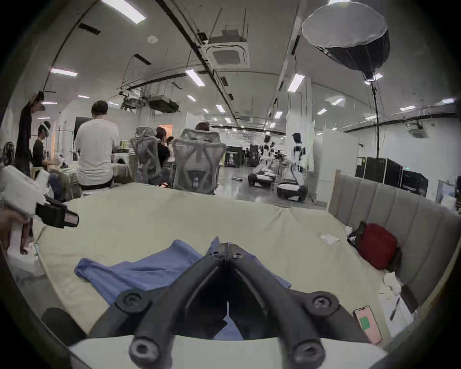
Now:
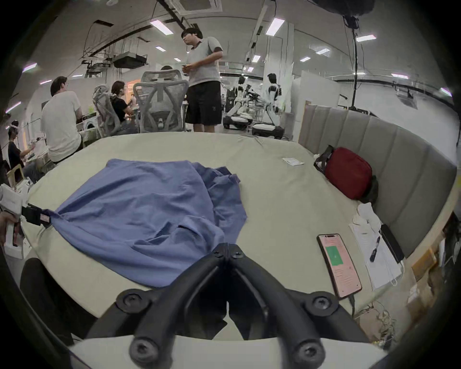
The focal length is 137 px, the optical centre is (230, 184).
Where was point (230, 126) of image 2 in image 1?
[255, 184]
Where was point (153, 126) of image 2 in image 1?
[188, 183]
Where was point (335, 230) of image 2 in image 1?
[366, 302]
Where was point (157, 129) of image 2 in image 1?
[192, 188]
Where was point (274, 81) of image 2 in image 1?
[299, 141]
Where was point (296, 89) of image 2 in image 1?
[318, 146]
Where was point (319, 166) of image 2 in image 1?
[353, 241]
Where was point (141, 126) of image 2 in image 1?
[175, 180]
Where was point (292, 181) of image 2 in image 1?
[332, 263]
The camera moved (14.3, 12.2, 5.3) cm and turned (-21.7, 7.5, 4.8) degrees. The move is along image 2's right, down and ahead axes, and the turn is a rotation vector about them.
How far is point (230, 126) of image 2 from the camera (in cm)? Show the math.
Match in image 1: (255, 184)
Lens distortion: small
With the camera's turn undone = (255, 184) rotated by (21.7, -7.5, -4.8) degrees = (235, 128)
Disparity in x = 235 - 230 = 5 px, too small to triangulate
Depth: about 355.6 cm
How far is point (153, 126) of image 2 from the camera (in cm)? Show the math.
Match in image 1: (188, 183)
Lens distortion: too large to triangulate
Depth: about 111.4 cm
